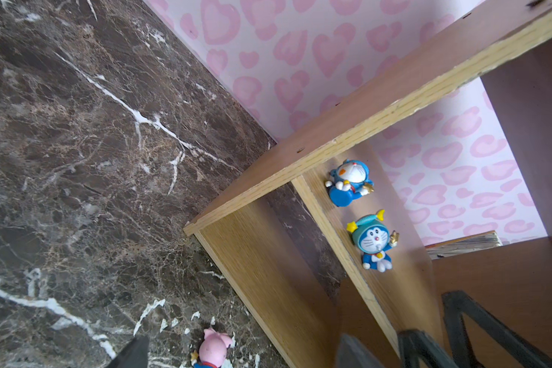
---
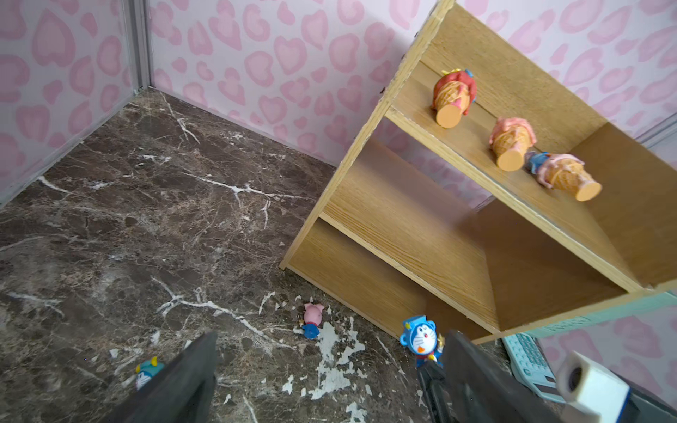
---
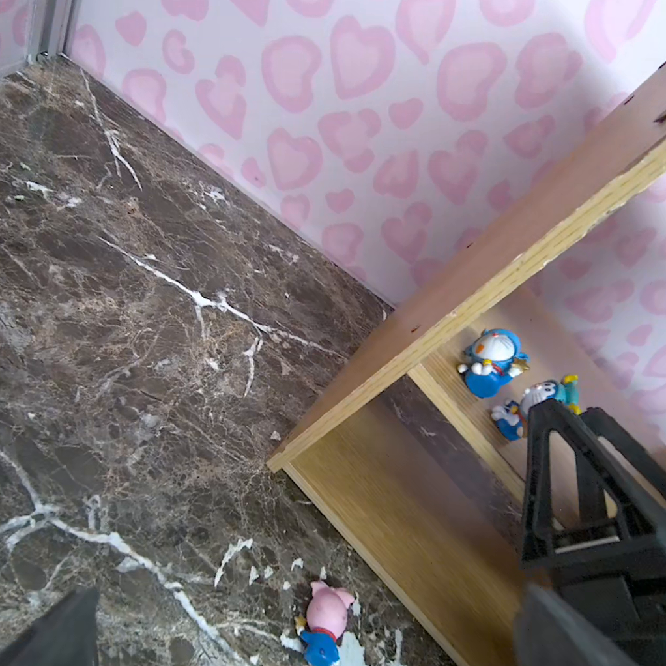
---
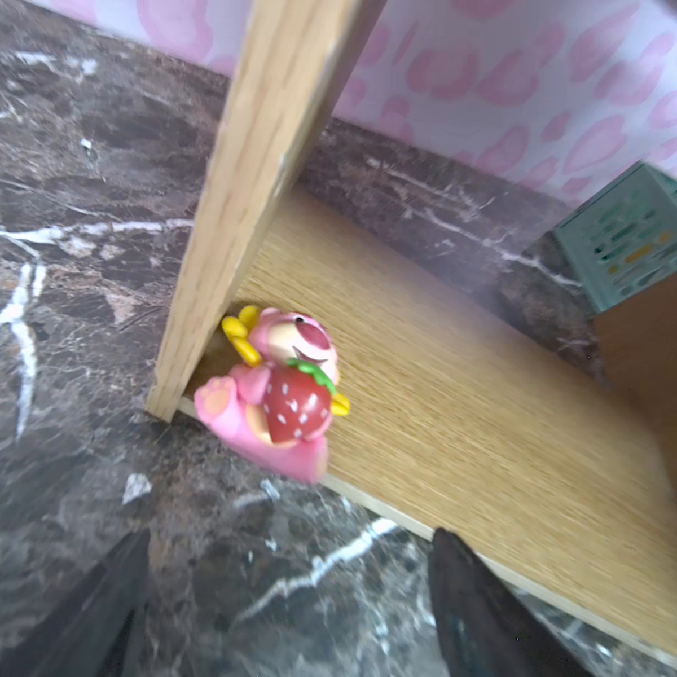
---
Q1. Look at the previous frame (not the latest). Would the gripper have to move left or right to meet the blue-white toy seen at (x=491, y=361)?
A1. right

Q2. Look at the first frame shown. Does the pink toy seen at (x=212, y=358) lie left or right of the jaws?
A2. left

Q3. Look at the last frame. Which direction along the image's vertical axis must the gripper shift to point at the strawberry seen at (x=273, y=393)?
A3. up

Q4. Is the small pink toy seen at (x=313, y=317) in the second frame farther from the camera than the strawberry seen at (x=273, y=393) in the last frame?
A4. yep

